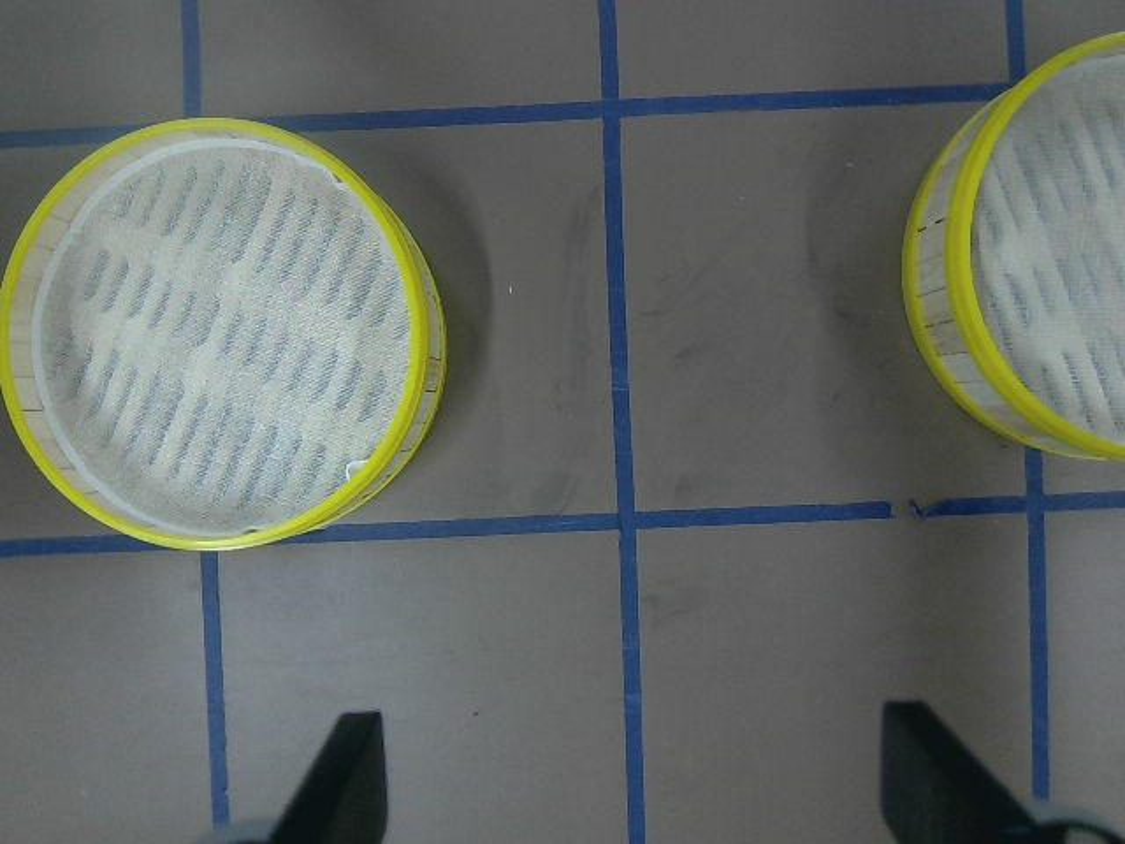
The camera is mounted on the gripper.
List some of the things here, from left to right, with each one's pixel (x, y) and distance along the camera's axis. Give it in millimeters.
round yellow-rimmed white basket: [215, 333], 445 mm
round yellow-rimmed white basket: [1015, 262], 446 mm

